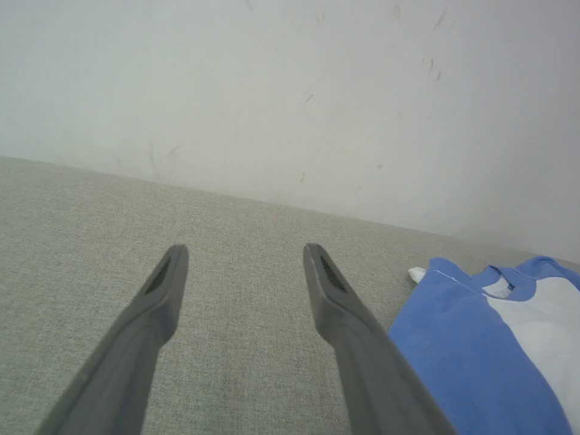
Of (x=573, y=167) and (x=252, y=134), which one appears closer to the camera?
(x=252, y=134)

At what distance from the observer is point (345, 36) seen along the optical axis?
419 mm

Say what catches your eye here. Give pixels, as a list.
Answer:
- garment (505,345)

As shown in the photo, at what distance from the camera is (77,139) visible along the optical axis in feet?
1.51

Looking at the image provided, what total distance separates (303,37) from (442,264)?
0.34 meters

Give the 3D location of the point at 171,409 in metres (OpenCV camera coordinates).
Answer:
(-0.060, 0.099, 0.149)

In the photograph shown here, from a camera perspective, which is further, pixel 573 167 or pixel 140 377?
pixel 573 167

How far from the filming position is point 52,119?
43.7cm

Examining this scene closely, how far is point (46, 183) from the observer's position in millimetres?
298

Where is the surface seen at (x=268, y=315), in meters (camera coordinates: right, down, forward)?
(-0.016, 0.070, 0.217)

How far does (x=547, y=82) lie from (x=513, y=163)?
13.5 cm

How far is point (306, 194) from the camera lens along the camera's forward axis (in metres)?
0.56

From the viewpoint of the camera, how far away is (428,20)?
0.42 meters

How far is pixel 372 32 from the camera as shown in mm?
419

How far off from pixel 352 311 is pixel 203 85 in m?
0.45

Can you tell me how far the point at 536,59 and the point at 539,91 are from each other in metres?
0.05

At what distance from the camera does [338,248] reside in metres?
0.33

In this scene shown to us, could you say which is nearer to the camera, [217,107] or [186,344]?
[186,344]
